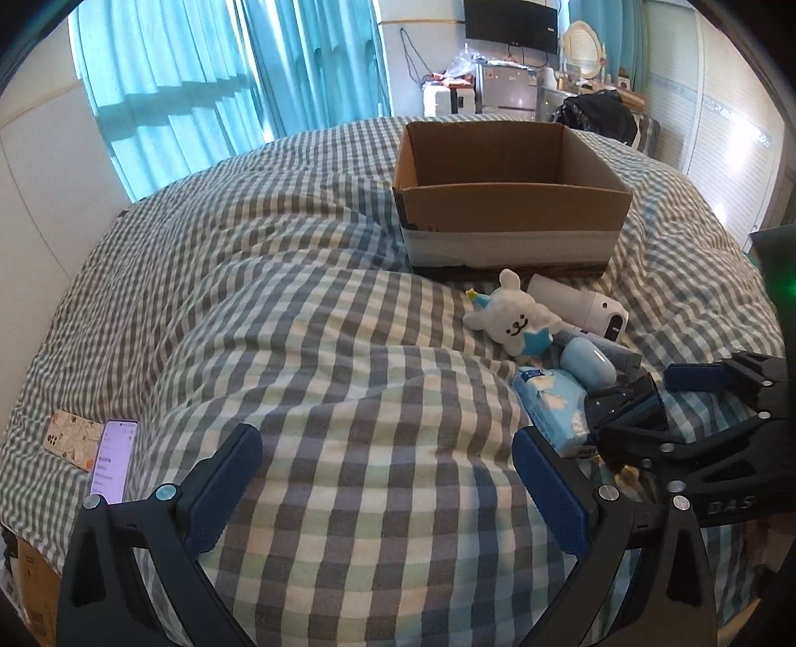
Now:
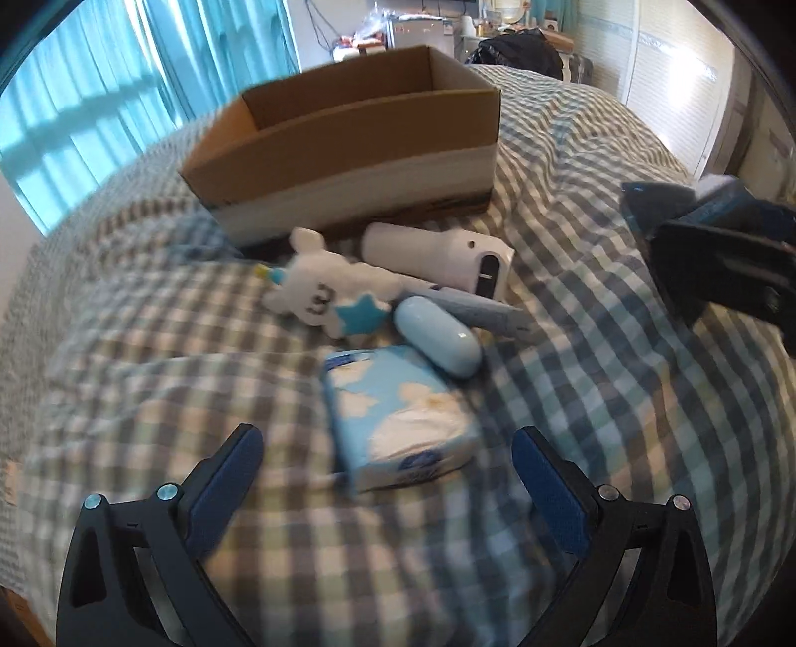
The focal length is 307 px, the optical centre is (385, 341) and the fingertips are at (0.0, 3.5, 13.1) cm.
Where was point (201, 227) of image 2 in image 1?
[372, 238]
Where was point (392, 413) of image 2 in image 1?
[578, 408]
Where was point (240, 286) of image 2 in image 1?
[440, 301]
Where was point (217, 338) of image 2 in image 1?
[439, 337]
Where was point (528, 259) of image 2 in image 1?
[631, 318]
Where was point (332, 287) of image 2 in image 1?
[527, 318]
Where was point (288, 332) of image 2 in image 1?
[481, 344]
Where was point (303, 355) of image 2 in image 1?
[500, 363]
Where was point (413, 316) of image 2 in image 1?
[581, 351]
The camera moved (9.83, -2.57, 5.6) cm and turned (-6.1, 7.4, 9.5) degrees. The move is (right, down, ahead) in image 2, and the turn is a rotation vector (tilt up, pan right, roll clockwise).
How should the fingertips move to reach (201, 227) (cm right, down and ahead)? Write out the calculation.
Match in image 1: (372, 238)
Lens distortion: too large to triangulate
Depth by eye ~ 23.4 cm
Right of the camera ~ -17.1 cm
Down from the camera ~ -10.6 cm
Offset = (right, down, depth) - fingertips = (-17.1, -10.6, 23.4) - (0.0, 3.5, 13.1) = (-17.1, -14.1, 10.3) cm
Would closing now pinch that exact spot? no
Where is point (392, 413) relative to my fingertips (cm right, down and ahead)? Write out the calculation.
Match in image 1: (578, 408)
Lens distortion: too large to triangulate
Depth by eye ~ 12.0 cm
Right of the camera = (x - centre x) * depth / focal length = (392 - 385) * 12.0 / 307 = 0.3 cm
Down from the camera = (y - centre y) * depth / focal length = (413 - 341) * 12.0 / 307 = 2.8 cm
Offset = (right, down, depth) - fingertips = (0.3, 2.8, 12.0) - (0.0, 3.5, 13.1) = (0.3, -0.7, -1.1) cm
Would closing now pinch that exact spot? yes
